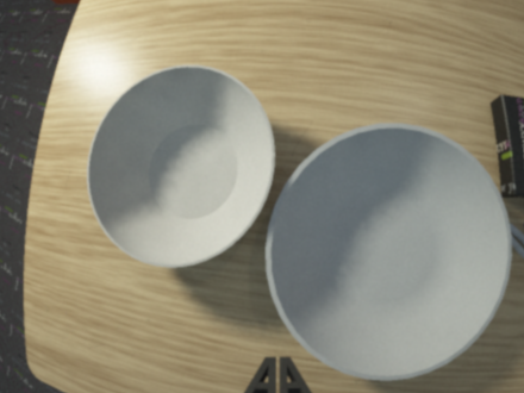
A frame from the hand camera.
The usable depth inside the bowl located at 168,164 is 1.4 inches.
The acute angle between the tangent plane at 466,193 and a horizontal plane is 46°.
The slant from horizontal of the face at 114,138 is 57°.
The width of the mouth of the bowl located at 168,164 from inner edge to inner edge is 4.8 inches.
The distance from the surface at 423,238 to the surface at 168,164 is 7.1 inches.
